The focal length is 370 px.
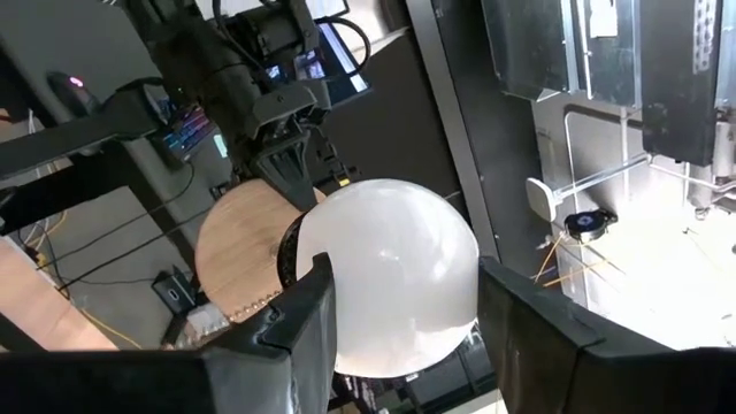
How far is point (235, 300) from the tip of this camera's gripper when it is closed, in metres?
0.29

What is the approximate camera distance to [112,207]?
2143 millimetres

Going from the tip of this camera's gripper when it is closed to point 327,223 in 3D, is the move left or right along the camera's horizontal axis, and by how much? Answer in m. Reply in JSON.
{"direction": "left", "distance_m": 0.024}

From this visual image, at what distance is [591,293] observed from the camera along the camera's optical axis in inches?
144.01

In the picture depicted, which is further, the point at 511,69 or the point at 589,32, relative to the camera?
the point at 511,69

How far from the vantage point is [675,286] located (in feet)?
8.29

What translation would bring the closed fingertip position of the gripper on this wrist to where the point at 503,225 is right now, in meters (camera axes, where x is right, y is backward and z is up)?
(1.284, -3.681, -0.147)

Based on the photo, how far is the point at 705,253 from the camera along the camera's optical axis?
2190mm

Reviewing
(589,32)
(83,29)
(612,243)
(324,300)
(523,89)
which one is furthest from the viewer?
(612,243)

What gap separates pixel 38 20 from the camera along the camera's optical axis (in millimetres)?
741

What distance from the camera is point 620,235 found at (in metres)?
2.95

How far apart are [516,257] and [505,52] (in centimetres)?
212.3

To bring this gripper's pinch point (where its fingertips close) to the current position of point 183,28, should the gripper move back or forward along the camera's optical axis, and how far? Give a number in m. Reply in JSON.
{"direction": "forward", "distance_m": 0.222}

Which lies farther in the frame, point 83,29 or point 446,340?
point 83,29

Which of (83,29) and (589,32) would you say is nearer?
(83,29)

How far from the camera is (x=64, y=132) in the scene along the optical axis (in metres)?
0.49

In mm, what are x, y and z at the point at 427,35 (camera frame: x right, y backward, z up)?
(417, -2994, 1402)

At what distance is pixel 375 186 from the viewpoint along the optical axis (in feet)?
0.36

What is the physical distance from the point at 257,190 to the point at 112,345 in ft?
2.10

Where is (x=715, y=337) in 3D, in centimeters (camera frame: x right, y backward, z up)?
(215.8, -235.5, -81.1)

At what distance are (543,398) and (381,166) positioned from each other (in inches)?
132.63

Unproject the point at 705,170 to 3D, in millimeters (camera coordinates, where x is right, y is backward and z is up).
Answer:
(1442, -1620, 170)

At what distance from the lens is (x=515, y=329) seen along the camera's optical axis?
7.8cm

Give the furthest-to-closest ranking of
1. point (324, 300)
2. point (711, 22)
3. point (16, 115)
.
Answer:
point (711, 22) → point (16, 115) → point (324, 300)

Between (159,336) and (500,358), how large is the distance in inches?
96.79

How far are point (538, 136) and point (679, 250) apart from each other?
5.117 feet

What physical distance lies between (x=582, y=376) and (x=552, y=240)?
4.32 metres
